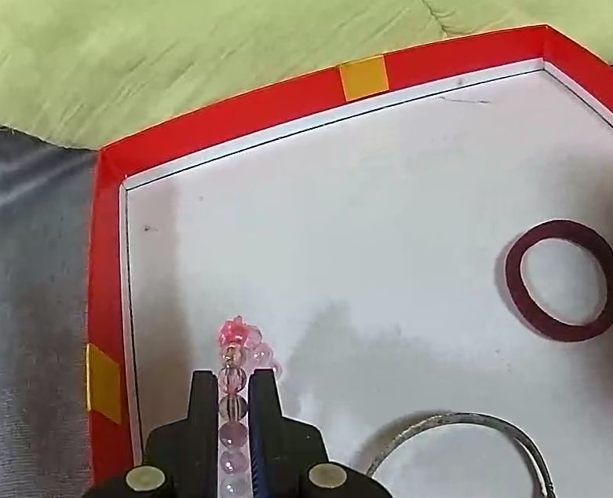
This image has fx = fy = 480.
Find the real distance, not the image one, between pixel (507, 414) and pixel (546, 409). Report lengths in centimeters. 1.4
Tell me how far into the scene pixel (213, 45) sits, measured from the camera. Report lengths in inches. 9.1
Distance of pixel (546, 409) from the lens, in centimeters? 13.7
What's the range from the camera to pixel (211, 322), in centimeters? 18.1
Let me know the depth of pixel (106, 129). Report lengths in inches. 9.7
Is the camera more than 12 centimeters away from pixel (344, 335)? Yes.
